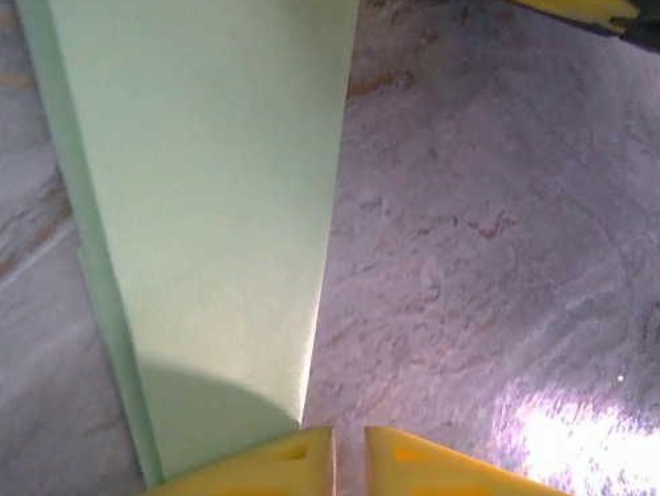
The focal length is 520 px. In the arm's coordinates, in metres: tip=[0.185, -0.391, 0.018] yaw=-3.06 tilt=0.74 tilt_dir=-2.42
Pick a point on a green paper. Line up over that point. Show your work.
Green paper: pixel (191, 59)
Where the gripper would land: (330, 448)
Offset right in the picture ≈ -0.027 m
Offset up in the picture ≈ 0.066 m
Picture right, in the arm's axes = (cos(yaw), sin(yaw)) = (cos(-3.06), sin(-3.06)) = (-0.997, -0.082)
Picture up, in the arm's axes = (-sin(yaw), cos(yaw)) = (0.082, -0.997)
Move = offset right * picture right + offset up * picture up = -0.027 * (-0.997, -0.082) + 0.066 * (0.082, -0.997) = (0.032, -0.064) m
Goal = tip + move = (0.185, -0.391) + (0.032, -0.064) = (0.217, -0.455) m
Distance to move = sqrt(0.032^2 + (-0.064)^2) = 0.072 m
Already lined up (within 0.02 m)? 0.072 >= 0.02, so no
